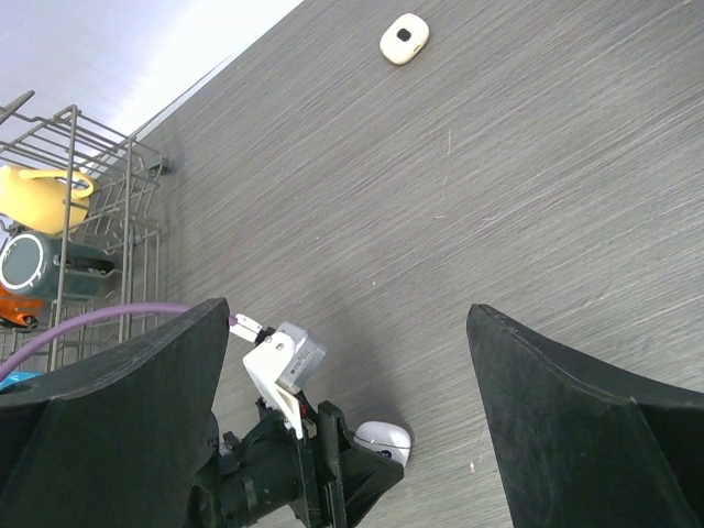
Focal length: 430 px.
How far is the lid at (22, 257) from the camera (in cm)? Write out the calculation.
Actual size ≈ 7.2 cm
Opposite edges: (22, 233), (22, 288)
Size in the image = 288 − 233 = 55 px
Distance = focal length × actual size / size in the image = 430 × 7.2 / 55 = 56.3 cm
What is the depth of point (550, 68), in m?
0.412
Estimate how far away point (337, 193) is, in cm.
49.5
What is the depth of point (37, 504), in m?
0.065
